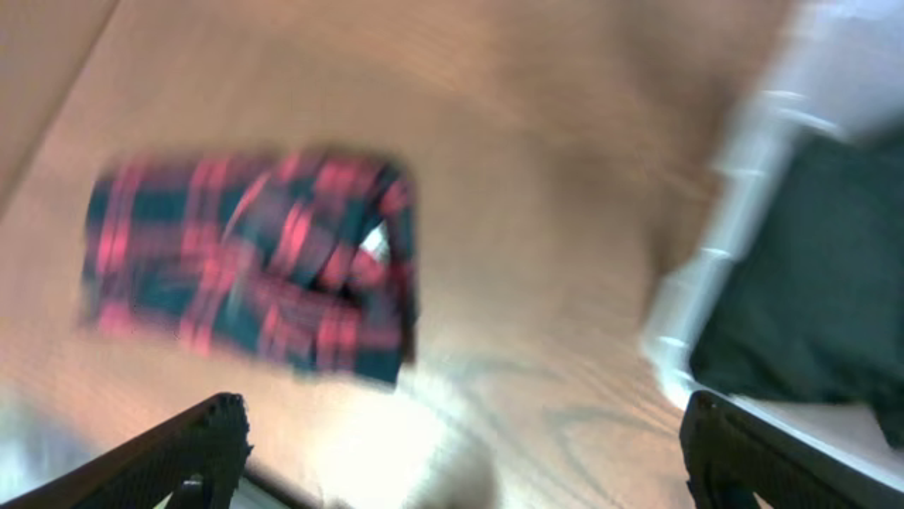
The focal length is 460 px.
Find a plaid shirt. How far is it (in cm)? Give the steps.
Position in the image: (228, 259)
Endpoints: (241, 350), (266, 156)
Size in the image = √((266 - 241)² + (350 - 156)²) = 196 px
Physical size ≈ 17.7 cm
Depth = focal length × physical size / size in the image = 460 × 17.7 / 196 = 41.5 cm
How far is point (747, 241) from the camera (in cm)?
37.6
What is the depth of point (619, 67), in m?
0.408
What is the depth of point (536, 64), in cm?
41.8
